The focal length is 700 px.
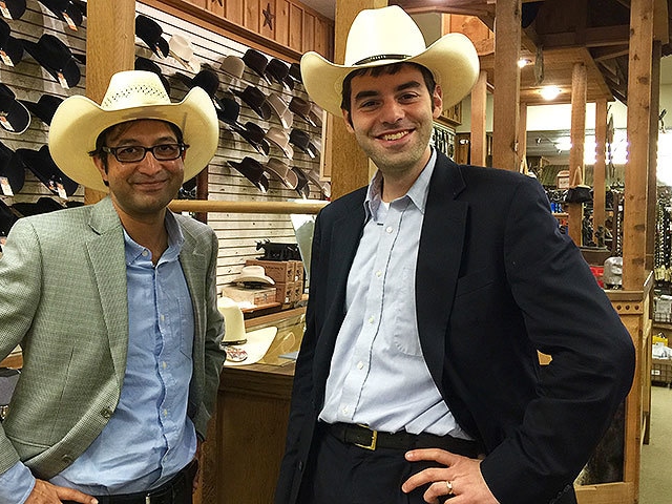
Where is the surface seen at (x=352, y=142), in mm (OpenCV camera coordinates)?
(47, -316, 2031)

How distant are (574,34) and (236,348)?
3.66 metres

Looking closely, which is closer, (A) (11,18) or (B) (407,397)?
(B) (407,397)

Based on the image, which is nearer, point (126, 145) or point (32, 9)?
point (126, 145)

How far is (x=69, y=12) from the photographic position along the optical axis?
440 cm

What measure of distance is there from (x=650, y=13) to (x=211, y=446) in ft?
11.2

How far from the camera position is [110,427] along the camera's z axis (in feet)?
5.00

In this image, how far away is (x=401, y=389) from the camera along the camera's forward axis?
143 cm

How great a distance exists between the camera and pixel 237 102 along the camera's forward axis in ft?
21.0

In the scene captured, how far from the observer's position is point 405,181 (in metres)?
1.55

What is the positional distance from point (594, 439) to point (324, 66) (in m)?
1.03

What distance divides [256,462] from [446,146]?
26.0ft

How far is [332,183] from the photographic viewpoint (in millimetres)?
2079

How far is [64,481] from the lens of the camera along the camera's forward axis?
150 cm

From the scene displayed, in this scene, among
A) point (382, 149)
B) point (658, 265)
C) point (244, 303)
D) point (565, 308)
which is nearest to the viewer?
point (565, 308)

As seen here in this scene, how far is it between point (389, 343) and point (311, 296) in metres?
0.34

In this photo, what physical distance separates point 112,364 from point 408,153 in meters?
0.78

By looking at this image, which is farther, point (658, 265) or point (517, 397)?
point (658, 265)

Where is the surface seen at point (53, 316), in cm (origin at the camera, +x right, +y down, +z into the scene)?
(-60, 14, 147)

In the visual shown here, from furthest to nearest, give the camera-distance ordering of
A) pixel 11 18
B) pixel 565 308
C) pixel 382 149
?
pixel 11 18, pixel 382 149, pixel 565 308

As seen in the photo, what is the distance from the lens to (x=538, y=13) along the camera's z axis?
17.7 ft

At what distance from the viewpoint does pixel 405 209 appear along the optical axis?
1.55 metres

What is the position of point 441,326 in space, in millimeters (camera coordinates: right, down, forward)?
(207, 145, 1390)
